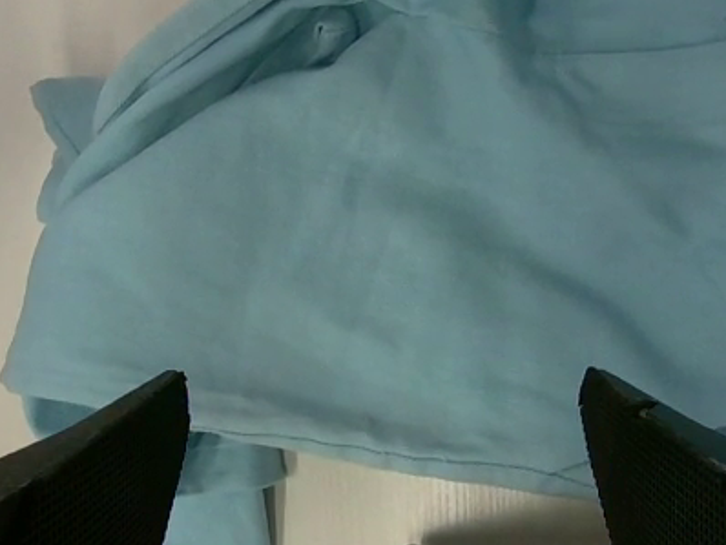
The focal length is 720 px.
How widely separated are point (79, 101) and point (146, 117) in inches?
6.21

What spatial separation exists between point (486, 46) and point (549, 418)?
183 mm

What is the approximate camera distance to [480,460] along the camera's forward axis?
34.2 cm

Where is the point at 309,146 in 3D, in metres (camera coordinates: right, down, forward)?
(-0.027, -0.065, 0.371)

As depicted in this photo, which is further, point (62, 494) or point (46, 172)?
point (46, 172)

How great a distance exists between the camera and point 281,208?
38.2 cm

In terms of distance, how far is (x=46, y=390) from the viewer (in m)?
0.396

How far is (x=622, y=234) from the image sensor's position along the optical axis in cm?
33.9

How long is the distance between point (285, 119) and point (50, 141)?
0.271 metres

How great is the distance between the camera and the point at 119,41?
0.519 metres

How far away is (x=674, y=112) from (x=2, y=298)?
504 mm

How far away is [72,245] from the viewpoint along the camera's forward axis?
1.282ft

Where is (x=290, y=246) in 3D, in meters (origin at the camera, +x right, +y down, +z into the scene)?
(-0.038, -0.014, 0.386)

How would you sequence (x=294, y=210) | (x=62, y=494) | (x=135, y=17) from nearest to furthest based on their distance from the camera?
(x=62, y=494), (x=294, y=210), (x=135, y=17)

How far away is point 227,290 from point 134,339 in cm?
5.7

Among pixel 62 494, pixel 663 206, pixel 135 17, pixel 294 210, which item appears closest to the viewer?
pixel 62 494

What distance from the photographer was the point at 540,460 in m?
0.340

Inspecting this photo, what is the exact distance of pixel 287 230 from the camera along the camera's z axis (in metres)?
0.385

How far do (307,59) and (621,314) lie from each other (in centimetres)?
20.6

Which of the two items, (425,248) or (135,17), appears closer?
(425,248)

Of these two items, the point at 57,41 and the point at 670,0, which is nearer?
the point at 670,0

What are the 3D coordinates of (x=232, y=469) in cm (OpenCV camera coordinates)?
(-7.6, 11.6, 41.9)

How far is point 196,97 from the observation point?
1.245ft
